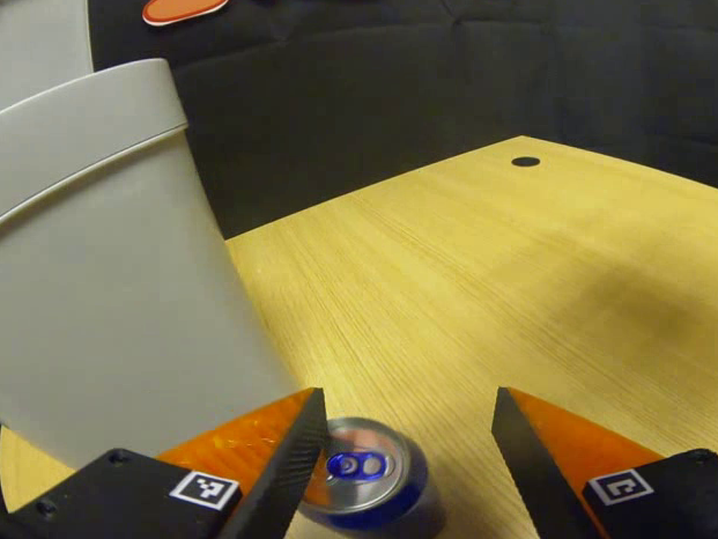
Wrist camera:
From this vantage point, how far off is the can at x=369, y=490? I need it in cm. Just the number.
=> 11.5
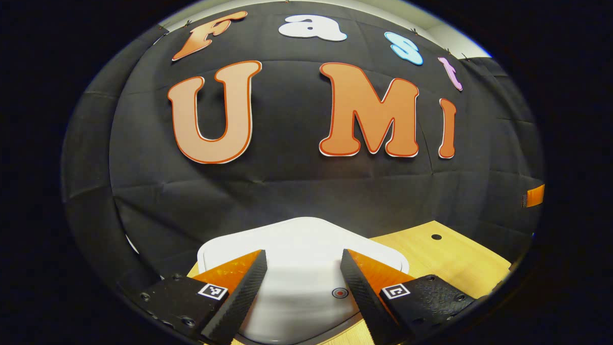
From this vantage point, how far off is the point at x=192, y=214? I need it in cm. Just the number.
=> 44.1
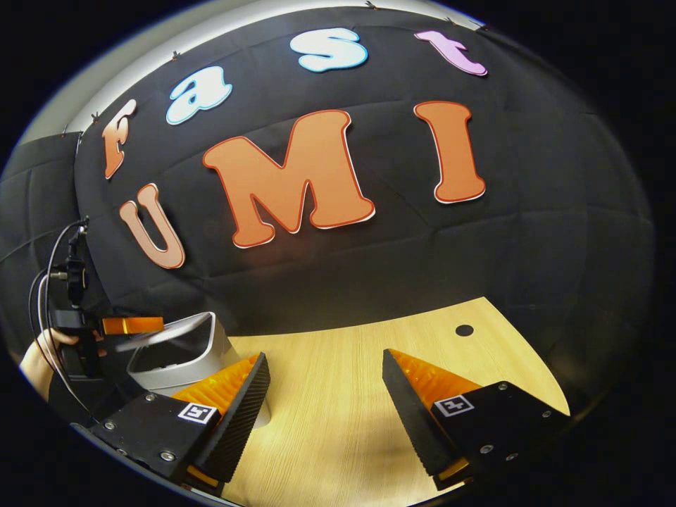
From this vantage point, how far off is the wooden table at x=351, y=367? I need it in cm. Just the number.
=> 51.7
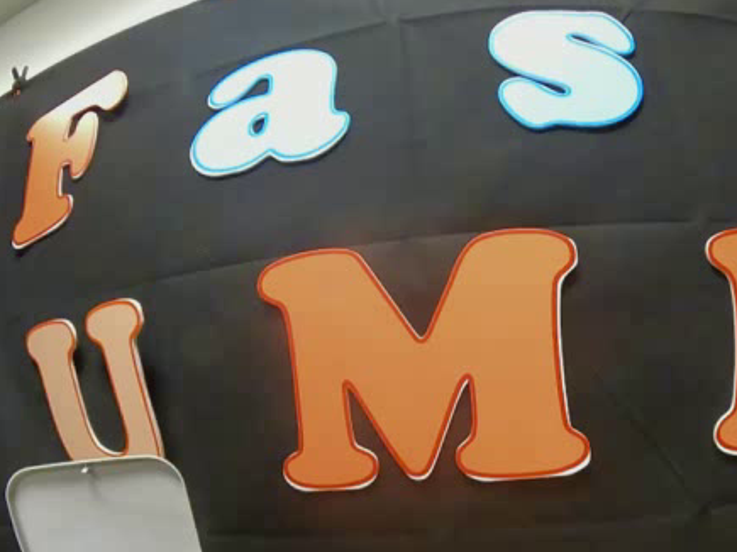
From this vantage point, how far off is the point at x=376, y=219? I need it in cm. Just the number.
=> 70.8
